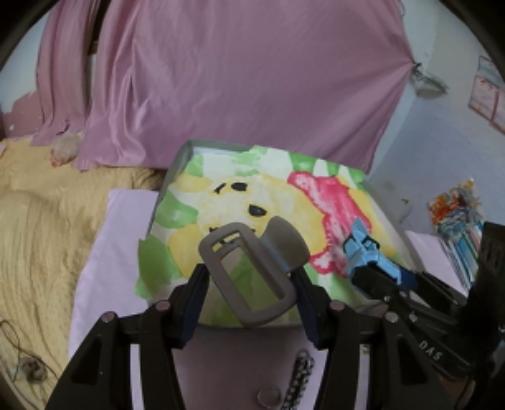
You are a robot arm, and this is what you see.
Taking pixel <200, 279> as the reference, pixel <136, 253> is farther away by 6 cm.
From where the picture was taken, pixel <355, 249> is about 17 cm away.
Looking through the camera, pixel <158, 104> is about 61 cm away.
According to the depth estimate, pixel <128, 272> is 14 cm from the camera.
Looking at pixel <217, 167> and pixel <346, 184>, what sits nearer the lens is pixel <217, 167>.
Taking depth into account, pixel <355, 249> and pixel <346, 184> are 21 cm apart.
